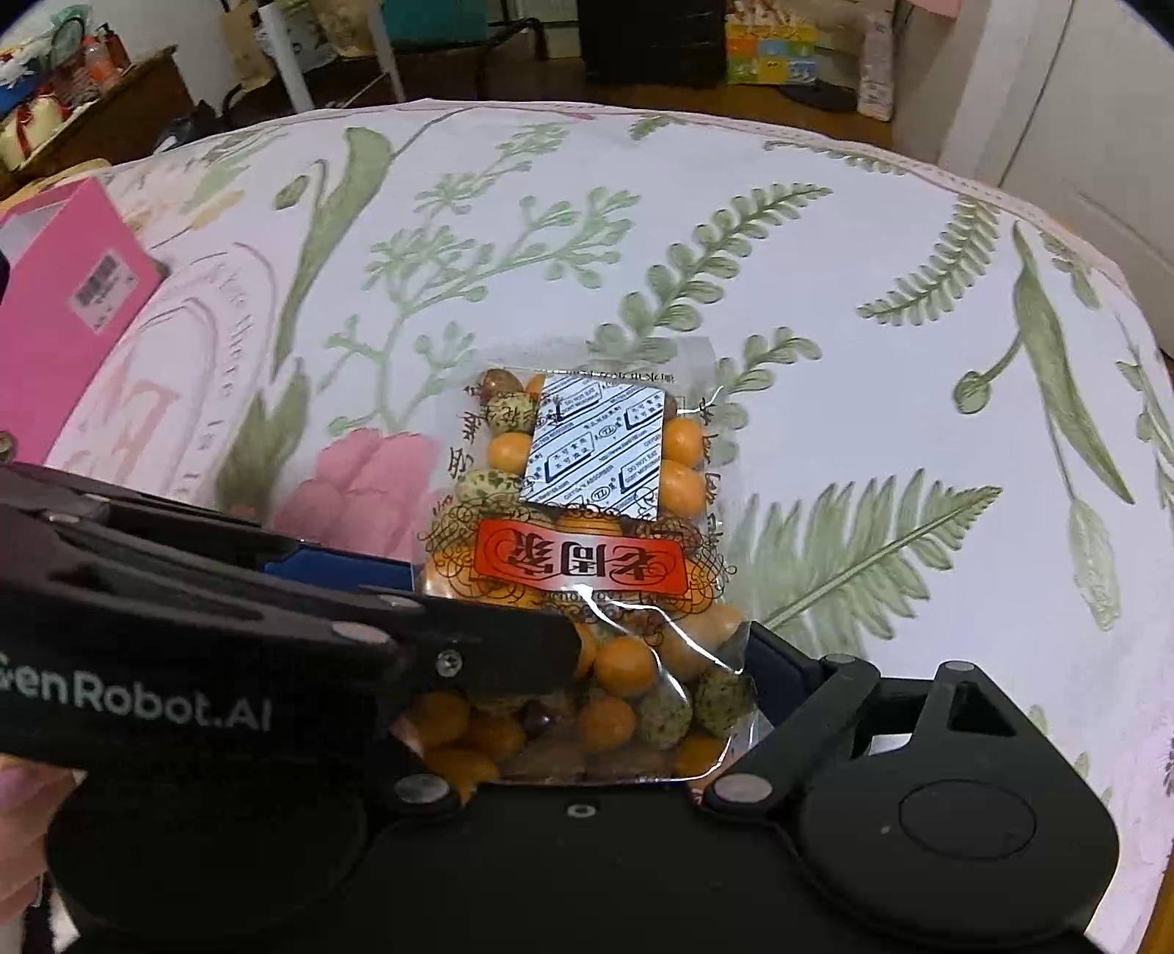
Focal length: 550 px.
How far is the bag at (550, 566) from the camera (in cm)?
14.2
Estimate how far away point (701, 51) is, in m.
0.99
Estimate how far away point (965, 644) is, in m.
0.15
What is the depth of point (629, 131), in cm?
28.2
